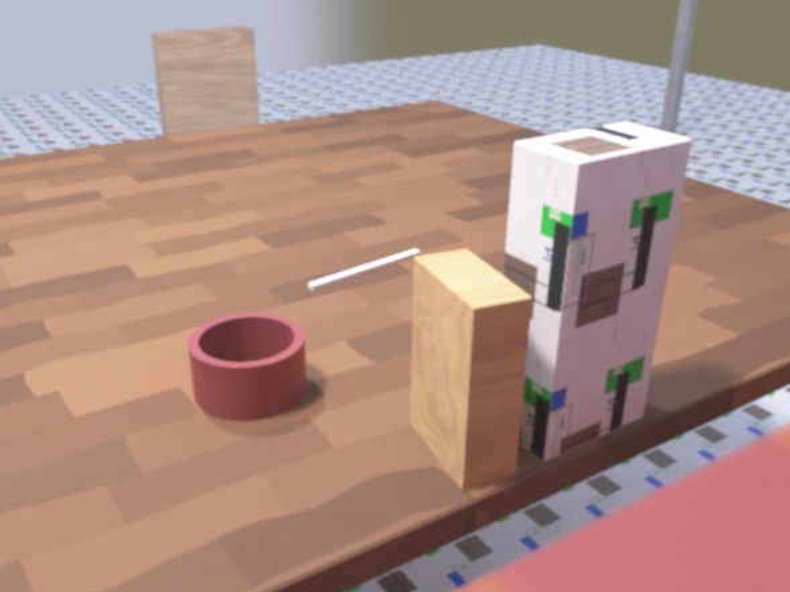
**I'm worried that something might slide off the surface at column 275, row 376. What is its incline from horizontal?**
About 90°.

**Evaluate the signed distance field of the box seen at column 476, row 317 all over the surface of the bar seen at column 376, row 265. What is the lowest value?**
About 10.2 inches.

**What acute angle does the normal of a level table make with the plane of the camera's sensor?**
About 25°.

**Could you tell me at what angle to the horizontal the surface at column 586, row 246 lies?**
About 90°.

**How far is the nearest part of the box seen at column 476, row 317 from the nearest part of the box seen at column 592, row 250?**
About 0.7 inches.

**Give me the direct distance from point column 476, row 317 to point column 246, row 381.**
About 8.0 inches.

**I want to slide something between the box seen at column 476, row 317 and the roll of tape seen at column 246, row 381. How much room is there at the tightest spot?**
About 3.6 inches.

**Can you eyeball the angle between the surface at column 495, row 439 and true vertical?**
About 0°.

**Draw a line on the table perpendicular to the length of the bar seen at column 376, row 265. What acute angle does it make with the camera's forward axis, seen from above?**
About 41°.

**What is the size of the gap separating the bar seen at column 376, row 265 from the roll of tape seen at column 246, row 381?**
About 6.0 inches.

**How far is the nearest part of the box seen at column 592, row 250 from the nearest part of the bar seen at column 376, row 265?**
About 11.4 inches.

